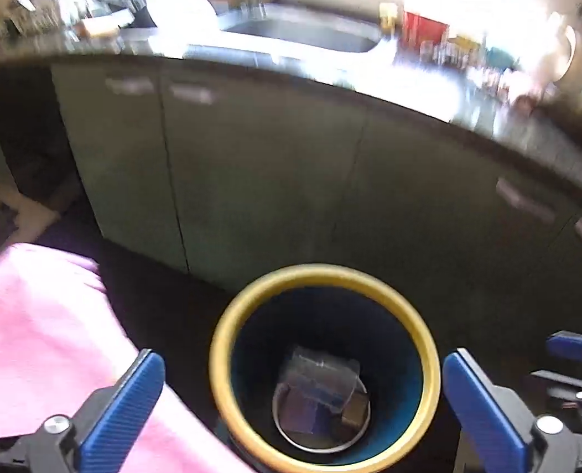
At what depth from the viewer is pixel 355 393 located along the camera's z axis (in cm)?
40.9

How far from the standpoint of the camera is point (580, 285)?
52.0cm

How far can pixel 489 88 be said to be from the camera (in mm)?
600

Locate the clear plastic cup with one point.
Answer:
[321,375]

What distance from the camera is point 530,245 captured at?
526 millimetres

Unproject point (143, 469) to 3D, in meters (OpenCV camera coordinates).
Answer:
(-0.110, 0.166, 0.186)

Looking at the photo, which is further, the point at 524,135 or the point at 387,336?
the point at 524,135

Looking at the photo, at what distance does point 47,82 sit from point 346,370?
3.284 feet

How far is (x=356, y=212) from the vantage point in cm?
64.8

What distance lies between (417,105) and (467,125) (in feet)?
0.266

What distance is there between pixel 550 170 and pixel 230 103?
1.831 feet

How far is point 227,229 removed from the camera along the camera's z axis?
2.722ft

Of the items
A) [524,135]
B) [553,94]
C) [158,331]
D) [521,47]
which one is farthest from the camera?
[158,331]

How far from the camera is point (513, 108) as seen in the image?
56.3 centimetres

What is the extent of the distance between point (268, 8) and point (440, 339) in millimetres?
1066

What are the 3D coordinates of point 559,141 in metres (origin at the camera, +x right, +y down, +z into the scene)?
(0.532, -0.203, 0.505)

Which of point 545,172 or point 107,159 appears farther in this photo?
point 107,159

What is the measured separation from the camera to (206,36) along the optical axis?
0.602m
